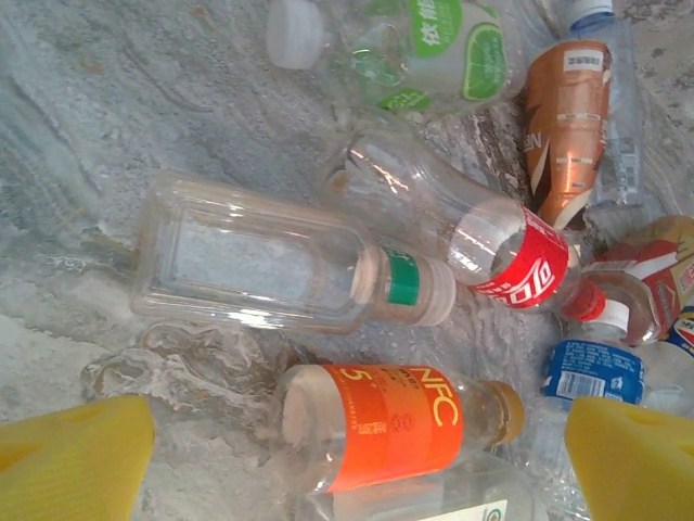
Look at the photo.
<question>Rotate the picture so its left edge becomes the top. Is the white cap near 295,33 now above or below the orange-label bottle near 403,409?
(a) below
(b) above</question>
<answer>(b)</answer>
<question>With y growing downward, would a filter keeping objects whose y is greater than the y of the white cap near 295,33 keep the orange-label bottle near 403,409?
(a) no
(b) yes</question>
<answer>(b)</answer>
